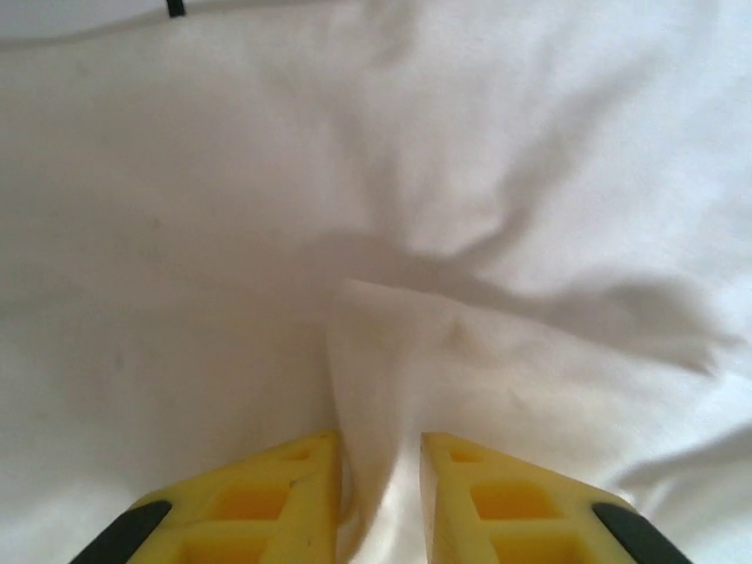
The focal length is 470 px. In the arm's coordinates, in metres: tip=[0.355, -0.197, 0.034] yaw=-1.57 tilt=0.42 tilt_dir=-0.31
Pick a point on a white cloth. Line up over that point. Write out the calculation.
White cloth: at (388, 341)
Spot straight below the gripper: (369, 421)
Error right in the picture ≈ 0.005 m
Error up in the picture ≈ 0.019 m
Picture right, in the arm's axes = (cos(yaw), sin(yaw)) = (cos(-1.57), sin(-1.57)) = (0.001, -1.000)
Picture up, in the arm's axes = (-sin(yaw), cos(yaw)) = (1.000, 0.001)
Move = error right * picture right + error up * picture up = 0.005 * (0.001, -1.000) + 0.019 * (1.000, 0.001) = (0.019, -0.005) m
New position = tip + move = (0.355, -0.197) + (0.019, -0.005) = (0.374, -0.202) m
Distance to move = sqrt(0.019^2 + (-0.005)^2) = 0.01965 m
Lined up already (within 0.02 m)? 0.01965 < 0.02, so yes
